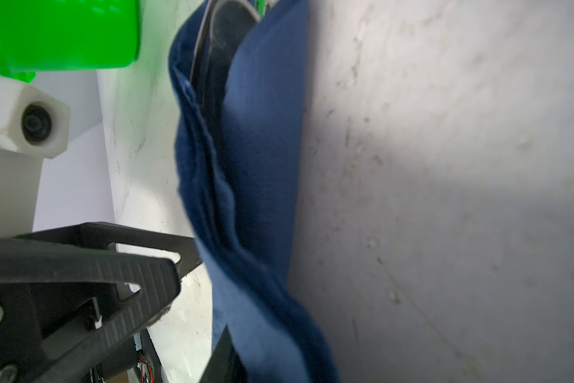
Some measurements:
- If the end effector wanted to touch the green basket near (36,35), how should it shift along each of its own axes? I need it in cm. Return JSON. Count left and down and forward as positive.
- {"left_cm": 15, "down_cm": -11, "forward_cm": 13}
